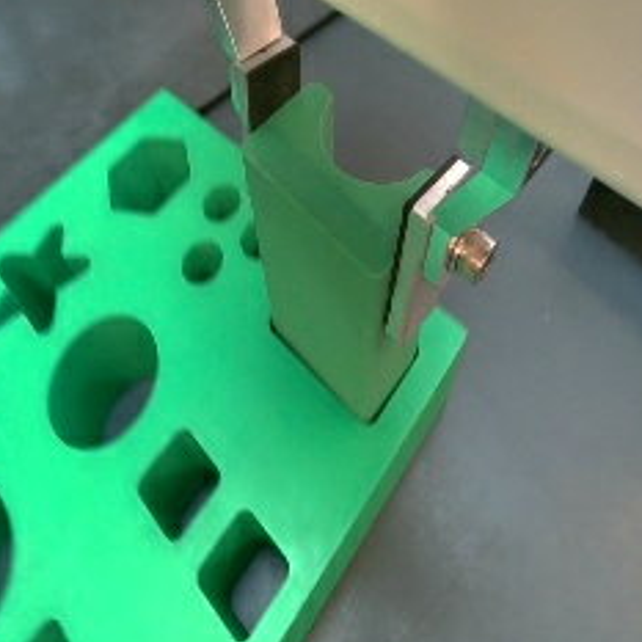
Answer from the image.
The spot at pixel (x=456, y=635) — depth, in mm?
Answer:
about 185 millimetres
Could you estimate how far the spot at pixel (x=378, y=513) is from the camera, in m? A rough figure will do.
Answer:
about 0.21 metres
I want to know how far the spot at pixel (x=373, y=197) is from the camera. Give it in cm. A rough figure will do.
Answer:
about 12 centimetres
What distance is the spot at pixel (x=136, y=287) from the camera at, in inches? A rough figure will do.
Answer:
about 8 inches
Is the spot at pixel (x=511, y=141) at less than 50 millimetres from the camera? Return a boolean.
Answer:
false
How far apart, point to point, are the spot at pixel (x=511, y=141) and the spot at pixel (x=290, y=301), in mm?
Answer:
about 87 millimetres
